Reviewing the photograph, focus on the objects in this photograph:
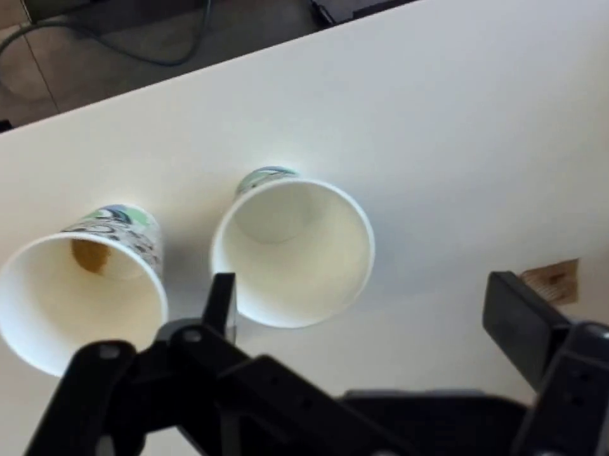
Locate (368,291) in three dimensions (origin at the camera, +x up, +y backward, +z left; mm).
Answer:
(-55, -405, -55)

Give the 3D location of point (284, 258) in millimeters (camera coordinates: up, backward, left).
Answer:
(-23, -349, 15)

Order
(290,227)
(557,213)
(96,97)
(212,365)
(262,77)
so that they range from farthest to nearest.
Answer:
(96,97), (557,213), (290,227), (262,77), (212,365)

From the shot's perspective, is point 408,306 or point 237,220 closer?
point 237,220

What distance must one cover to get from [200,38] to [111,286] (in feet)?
3.054

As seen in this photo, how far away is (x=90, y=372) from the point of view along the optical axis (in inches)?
3.69

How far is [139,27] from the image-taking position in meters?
1.090

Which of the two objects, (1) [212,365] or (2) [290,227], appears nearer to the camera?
(1) [212,365]

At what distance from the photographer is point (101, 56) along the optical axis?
1.099 metres

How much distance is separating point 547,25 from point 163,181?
0.306 m

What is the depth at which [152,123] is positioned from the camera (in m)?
0.329

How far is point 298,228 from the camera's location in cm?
36.8

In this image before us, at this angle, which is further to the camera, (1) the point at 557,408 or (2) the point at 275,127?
(2) the point at 275,127

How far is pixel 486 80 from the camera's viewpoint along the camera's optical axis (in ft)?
1.183

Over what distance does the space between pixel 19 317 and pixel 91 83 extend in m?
1.026

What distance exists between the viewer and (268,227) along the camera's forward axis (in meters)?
0.365

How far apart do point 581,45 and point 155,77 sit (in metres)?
0.994

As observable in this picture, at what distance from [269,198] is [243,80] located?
0.291ft

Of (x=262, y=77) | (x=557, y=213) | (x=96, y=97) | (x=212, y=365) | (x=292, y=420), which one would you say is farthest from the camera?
(x=96, y=97)

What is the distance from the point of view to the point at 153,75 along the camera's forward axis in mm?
1135

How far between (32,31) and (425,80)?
107.6 cm

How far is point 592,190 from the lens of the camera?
408 millimetres

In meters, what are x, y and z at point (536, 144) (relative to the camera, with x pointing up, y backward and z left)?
(0.067, -0.385, -0.184)
